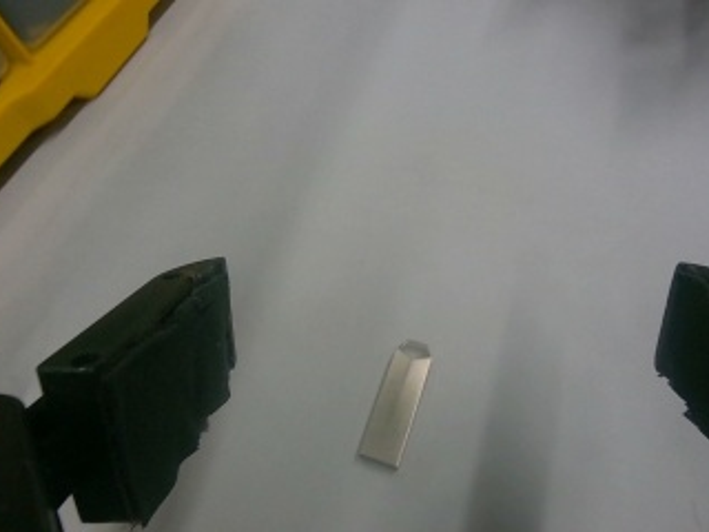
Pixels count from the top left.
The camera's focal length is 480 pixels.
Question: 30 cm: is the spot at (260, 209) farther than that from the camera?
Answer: no

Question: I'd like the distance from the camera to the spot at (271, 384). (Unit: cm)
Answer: approximately 15.7 cm

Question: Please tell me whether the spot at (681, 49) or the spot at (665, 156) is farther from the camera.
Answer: the spot at (681, 49)

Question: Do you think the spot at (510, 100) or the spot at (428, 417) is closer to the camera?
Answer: the spot at (428, 417)

